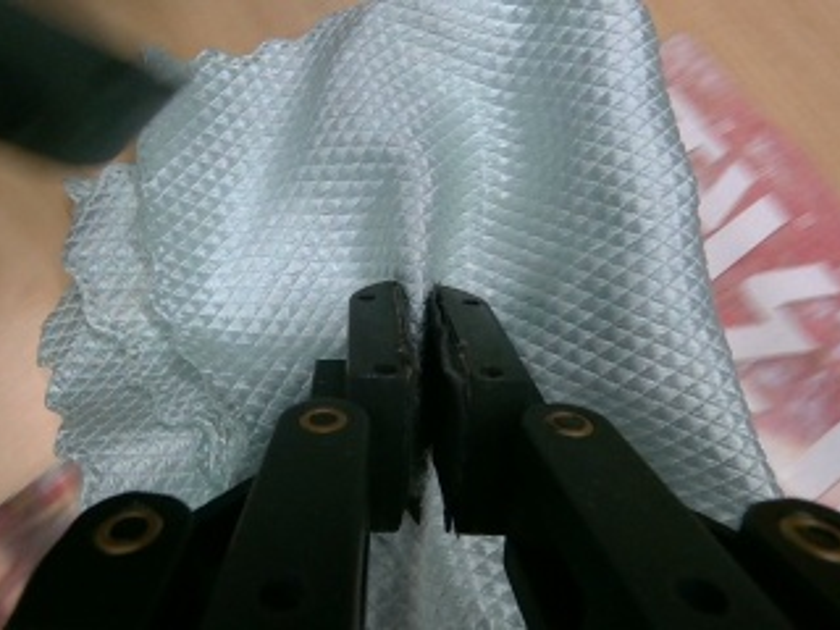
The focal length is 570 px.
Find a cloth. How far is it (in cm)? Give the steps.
Position in the image: (389, 169)
Endpoints: (69, 243), (702, 261)
Size in pixels = √((702 - 69)² + (261 - 243)²) = 633 px
Real size ≈ 11.2 cm
Depth = focal length · real size / size in pixels = 570 · 11.2 / 633 = 10.1 cm
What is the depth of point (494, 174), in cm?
10.4
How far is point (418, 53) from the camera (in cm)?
10.7
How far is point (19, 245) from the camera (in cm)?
12.1
